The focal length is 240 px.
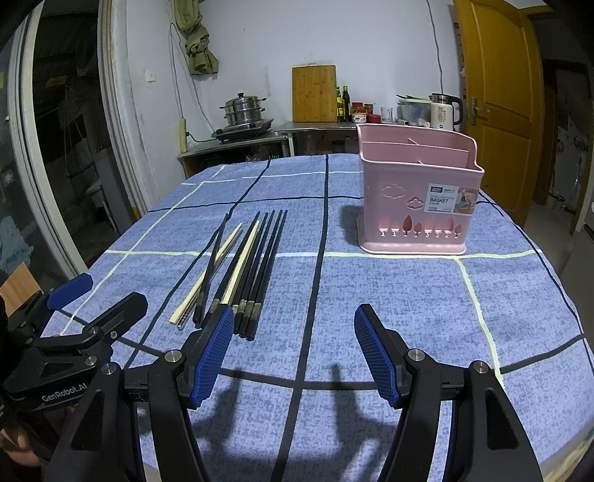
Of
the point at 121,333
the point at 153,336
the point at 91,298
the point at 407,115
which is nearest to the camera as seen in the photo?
the point at 121,333

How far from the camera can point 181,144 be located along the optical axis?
1.33 metres

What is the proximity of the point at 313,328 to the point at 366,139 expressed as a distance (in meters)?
0.24

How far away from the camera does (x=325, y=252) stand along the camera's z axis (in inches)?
10.98

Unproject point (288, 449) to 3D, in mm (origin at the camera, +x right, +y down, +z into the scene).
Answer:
(-4, 133, 107)

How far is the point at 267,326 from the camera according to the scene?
198mm

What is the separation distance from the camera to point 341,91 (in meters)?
1.40

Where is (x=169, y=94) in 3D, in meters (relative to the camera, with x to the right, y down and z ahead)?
(-0.810, -0.955, 1.139)

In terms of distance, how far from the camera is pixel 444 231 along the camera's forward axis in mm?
240

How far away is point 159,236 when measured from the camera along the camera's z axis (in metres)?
0.36

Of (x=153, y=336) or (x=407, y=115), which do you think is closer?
(x=153, y=336)

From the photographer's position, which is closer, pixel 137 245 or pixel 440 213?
pixel 440 213

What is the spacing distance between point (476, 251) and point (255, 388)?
0.30 metres

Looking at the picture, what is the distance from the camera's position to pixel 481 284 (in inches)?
7.76

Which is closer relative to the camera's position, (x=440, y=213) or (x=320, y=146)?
(x=440, y=213)

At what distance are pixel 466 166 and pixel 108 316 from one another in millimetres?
374

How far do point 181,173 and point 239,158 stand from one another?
1.329ft

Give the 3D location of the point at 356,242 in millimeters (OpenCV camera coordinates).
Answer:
(75, 2, 291)

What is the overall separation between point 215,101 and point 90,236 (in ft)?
7.25

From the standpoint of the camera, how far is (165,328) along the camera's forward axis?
0.20m

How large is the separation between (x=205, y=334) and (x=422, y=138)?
0.33m

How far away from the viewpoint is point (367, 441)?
0.10 meters

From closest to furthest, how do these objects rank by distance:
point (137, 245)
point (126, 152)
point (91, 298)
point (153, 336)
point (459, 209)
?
point (153, 336), point (459, 209), point (91, 298), point (137, 245), point (126, 152)
